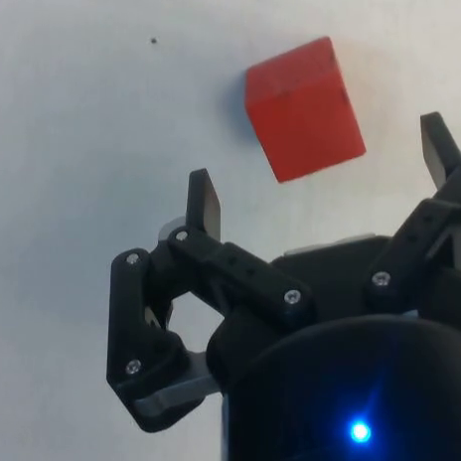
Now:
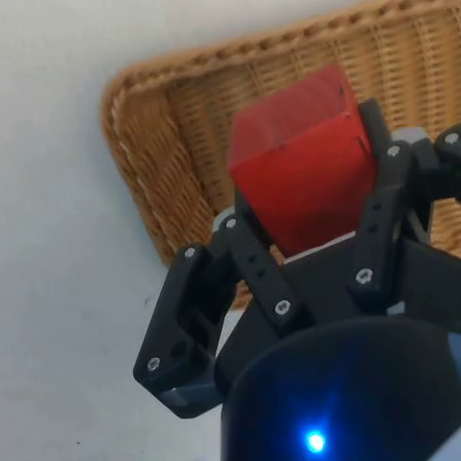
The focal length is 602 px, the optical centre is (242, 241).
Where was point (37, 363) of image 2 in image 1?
out of view
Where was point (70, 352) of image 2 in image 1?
out of view
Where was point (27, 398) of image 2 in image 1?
out of view
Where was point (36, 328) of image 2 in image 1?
out of view
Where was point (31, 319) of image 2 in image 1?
out of view
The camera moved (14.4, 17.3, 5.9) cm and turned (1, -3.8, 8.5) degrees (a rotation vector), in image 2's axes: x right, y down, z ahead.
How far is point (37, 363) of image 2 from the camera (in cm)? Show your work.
Same point in image 1: out of view, so can't triangulate
Estimated depth ≈ 54.8 cm
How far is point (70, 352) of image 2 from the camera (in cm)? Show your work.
Same point in image 1: out of view, so can't triangulate
Estimated depth ≈ 54.0 cm
